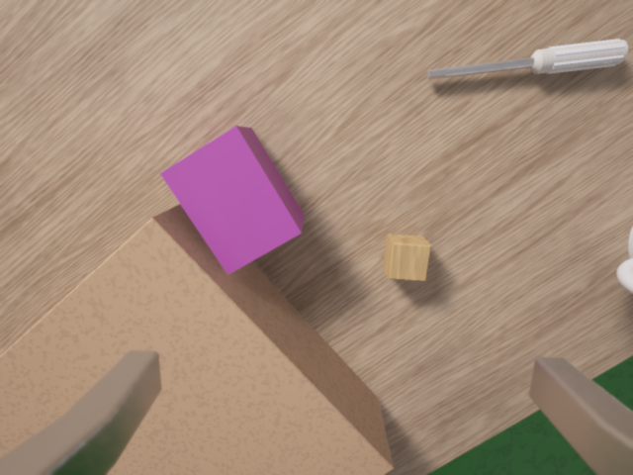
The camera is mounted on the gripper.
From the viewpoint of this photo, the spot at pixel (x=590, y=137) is 25.6 cm away.
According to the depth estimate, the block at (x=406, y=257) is 25.1 cm from the camera.
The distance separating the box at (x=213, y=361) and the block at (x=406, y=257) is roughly 13.3 cm.
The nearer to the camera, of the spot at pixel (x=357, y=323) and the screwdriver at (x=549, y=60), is the screwdriver at (x=549, y=60).
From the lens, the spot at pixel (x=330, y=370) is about 26.2 cm away.
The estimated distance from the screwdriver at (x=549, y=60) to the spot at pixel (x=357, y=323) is 20.8 cm.
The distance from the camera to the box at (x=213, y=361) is 22.2 cm.
